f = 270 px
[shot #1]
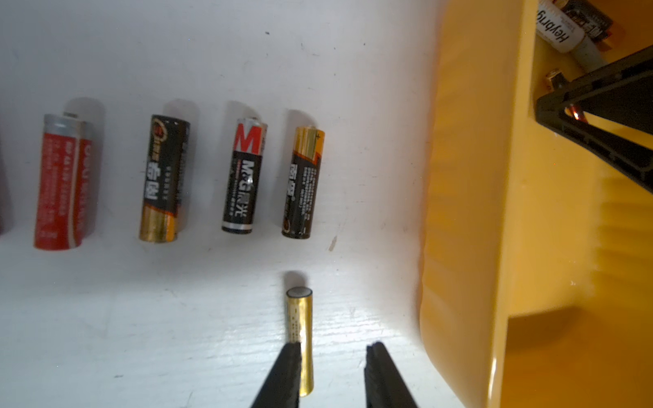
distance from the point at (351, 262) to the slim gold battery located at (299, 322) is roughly 4 cm
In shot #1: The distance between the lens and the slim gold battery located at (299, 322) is 13 cm.
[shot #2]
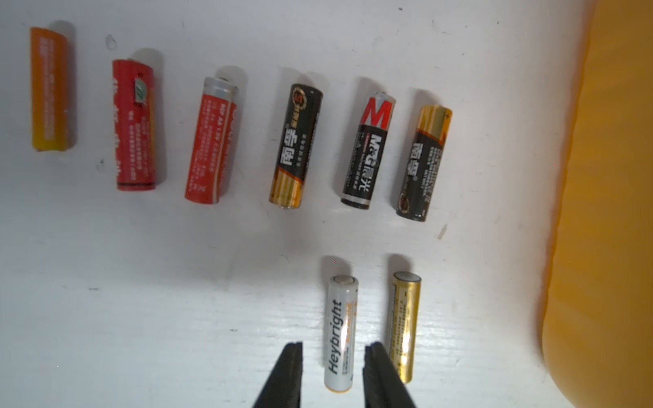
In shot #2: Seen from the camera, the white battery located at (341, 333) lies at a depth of 13 cm.
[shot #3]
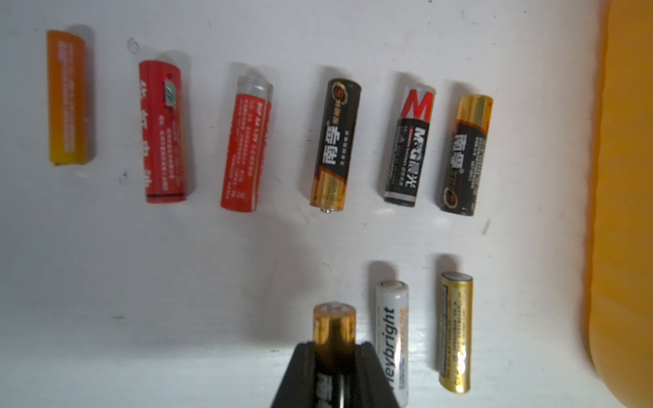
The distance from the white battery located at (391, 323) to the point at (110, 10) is 16 cm.
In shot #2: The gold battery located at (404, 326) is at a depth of 13 cm.
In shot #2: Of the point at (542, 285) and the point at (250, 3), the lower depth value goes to the point at (250, 3).
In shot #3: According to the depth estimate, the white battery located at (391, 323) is 12 cm from the camera.
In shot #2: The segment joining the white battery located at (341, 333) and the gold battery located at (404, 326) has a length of 3 cm.
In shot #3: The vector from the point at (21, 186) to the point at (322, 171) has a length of 11 cm.
